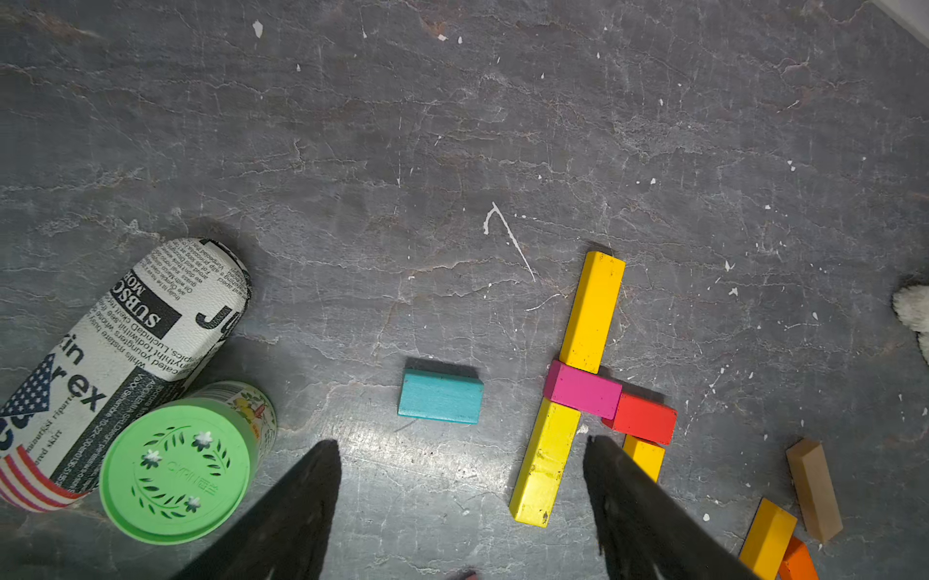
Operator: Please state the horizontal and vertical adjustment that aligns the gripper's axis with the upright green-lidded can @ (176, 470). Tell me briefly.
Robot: Approximately 151 millimeters to the left and 74 millimeters down.
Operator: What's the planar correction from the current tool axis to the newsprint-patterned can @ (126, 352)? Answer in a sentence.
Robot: It's 183 millimeters to the left and 25 millimeters down in the gripper's frame.
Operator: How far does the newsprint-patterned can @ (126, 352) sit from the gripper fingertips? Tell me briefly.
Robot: The gap is 200 millimeters.
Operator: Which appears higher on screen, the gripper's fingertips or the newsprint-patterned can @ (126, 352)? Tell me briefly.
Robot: In the photo, the newsprint-patterned can @ (126, 352) appears higher than the gripper's fingertips.
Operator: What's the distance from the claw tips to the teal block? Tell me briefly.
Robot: I'd put it at 145 millimeters.
